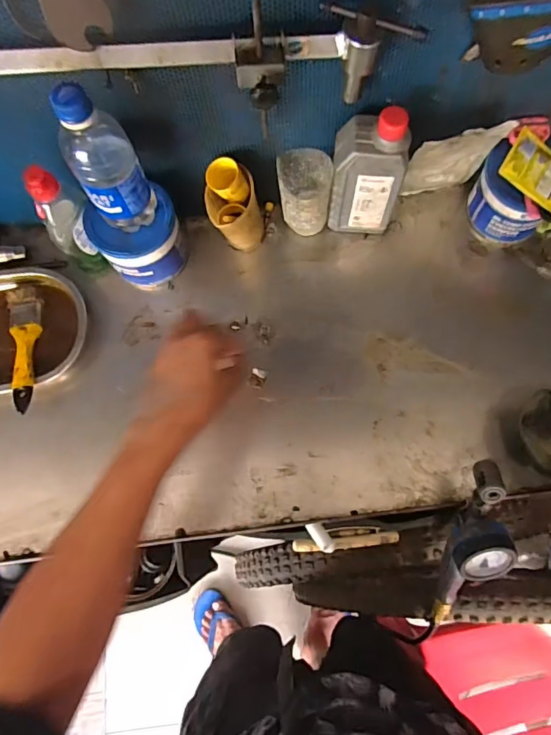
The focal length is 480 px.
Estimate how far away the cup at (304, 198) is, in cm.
61.9
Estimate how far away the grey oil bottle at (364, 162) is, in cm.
57.9
